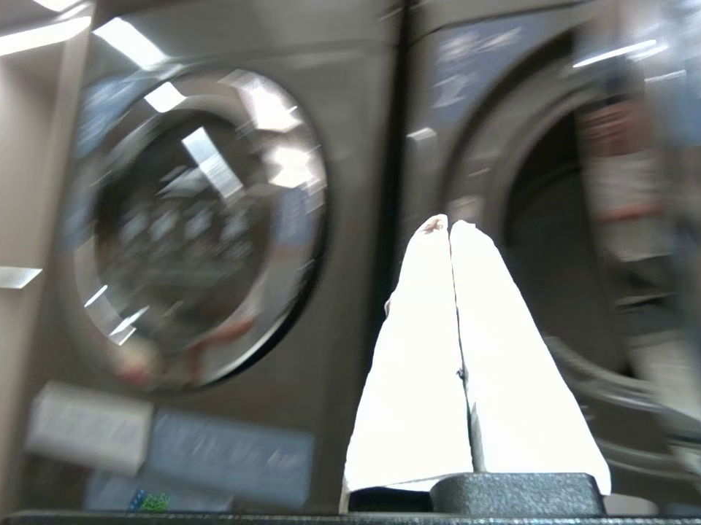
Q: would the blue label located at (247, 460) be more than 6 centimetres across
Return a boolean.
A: True
